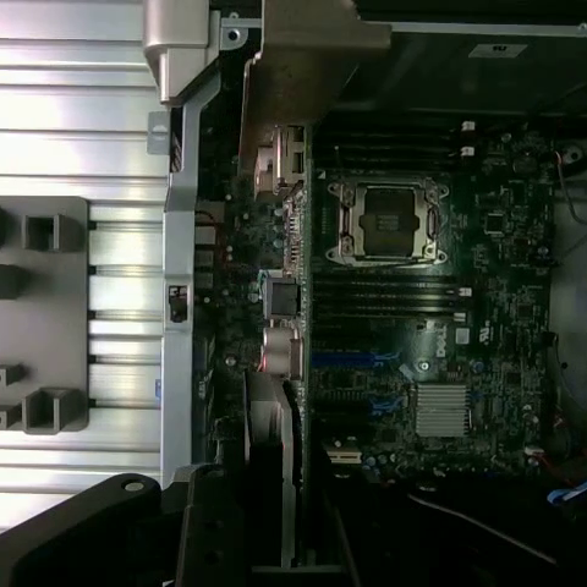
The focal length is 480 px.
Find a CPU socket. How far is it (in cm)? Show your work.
Position in the image: (388, 214)
Edges: (339, 221), (438, 221)
Apparent size = 438 - 339 = 99 px
True size ≈ 8.3 cm
Distance from the camera = focal length * true size / apparent size = 480 * 8.3 / 99 = 40.2 cm
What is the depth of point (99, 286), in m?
0.427
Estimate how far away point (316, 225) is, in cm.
40.5
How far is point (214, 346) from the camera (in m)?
0.396
